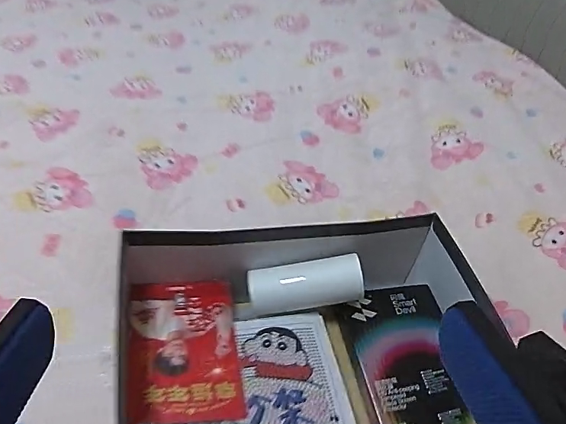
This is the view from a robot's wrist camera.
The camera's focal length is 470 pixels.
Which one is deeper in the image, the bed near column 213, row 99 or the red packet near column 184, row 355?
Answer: bed
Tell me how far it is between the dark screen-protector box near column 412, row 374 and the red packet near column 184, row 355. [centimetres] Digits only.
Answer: 19.4
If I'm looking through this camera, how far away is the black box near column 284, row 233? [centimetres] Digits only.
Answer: 40.6
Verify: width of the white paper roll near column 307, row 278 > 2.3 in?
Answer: no
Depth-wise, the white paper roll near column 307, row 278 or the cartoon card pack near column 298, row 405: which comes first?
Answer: cartoon card pack
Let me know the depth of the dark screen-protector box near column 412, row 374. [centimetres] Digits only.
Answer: 35.7
